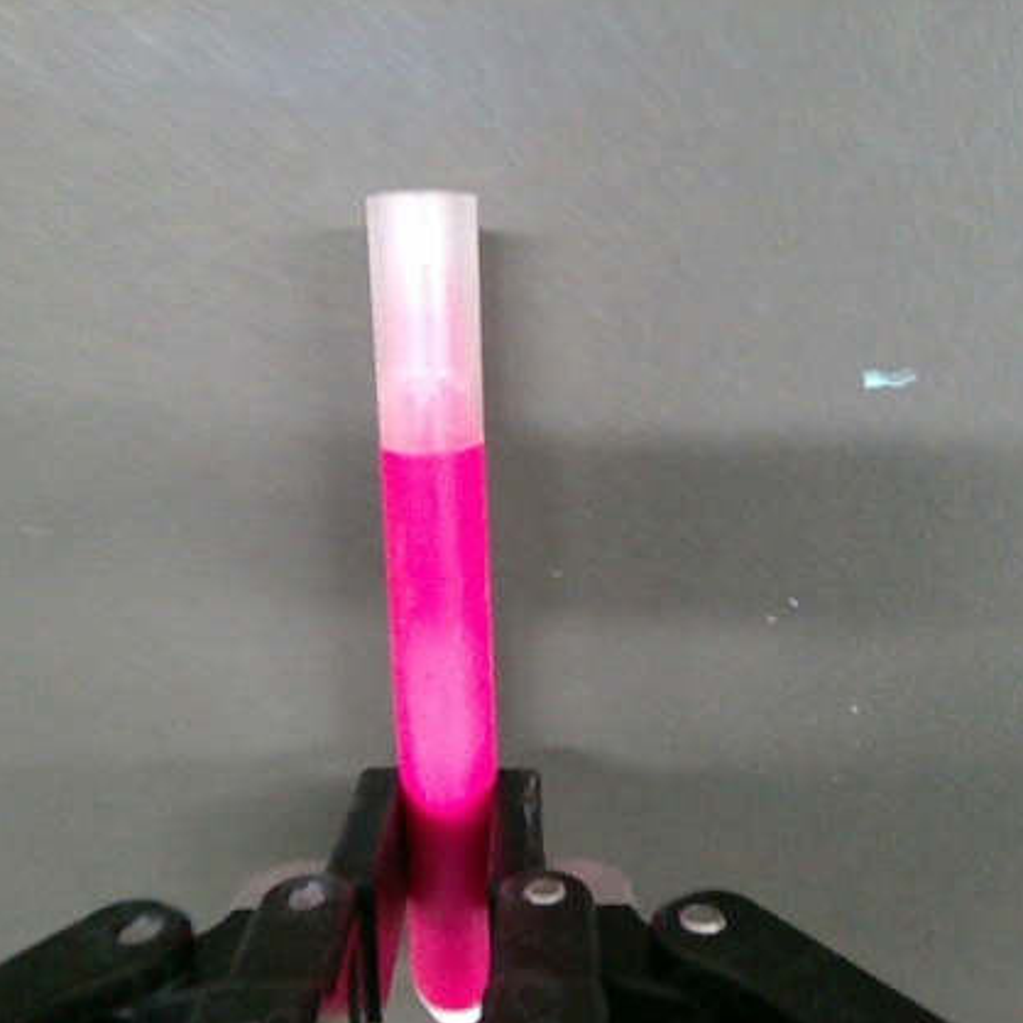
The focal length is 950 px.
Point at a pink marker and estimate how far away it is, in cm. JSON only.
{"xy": [419, 231], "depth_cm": 12.8}
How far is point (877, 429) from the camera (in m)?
0.162
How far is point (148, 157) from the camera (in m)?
0.150
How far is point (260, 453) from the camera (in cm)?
16.2
